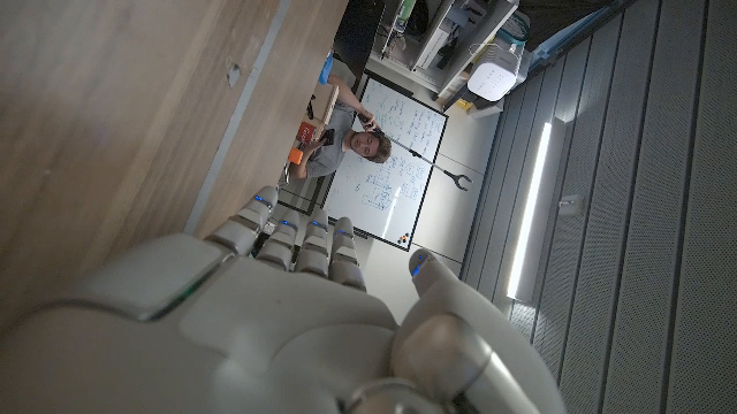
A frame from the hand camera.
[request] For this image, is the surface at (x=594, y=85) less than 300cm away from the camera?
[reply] yes
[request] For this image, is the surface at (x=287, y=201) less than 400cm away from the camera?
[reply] yes
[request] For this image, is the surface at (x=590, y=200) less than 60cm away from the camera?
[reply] no
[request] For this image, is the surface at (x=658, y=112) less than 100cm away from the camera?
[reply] no
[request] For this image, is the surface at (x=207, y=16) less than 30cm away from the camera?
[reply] yes
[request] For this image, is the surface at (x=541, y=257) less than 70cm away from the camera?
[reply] no
